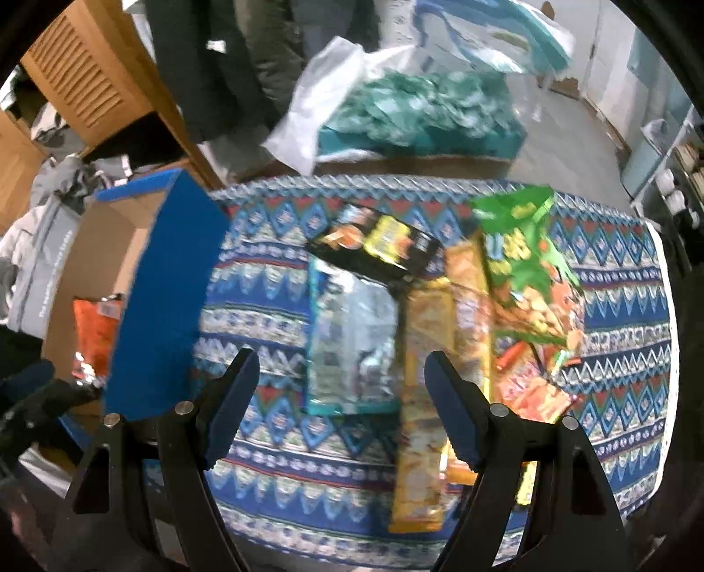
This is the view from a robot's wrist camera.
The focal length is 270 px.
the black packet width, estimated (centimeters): 9.4
